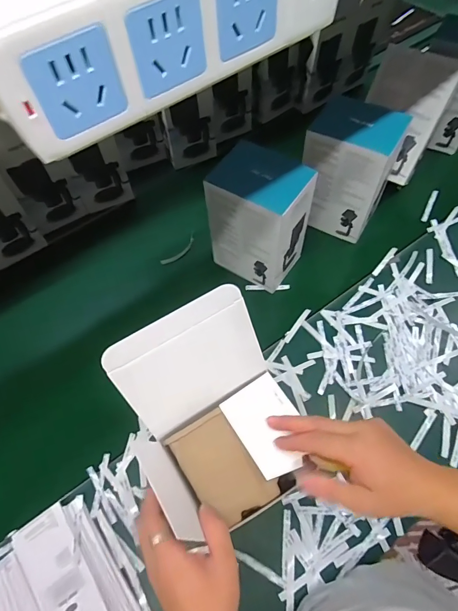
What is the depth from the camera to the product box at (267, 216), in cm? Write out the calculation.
Opposite edges: (283, 154), (225, 269)
Physical size across the line of sight ≈ 23.9 cm
Size in pixels = √((283 - 225)² + (269 - 154)²) = 129 px
Focal length ≈ 370 px
Depth = focal length × physical size / size in pixels = 370 × 23.9 / 129 = 68.6 cm
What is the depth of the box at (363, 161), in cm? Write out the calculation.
Opposite edges: (368, 103), (317, 229)
Physical size across the line of sight ≈ 26.8 cm
Size in pixels = √((368 - 317)² + (229 - 103)²) = 136 px
Depth = focal length × physical size / size in pixels = 370 × 26.8 / 136 = 72.9 cm
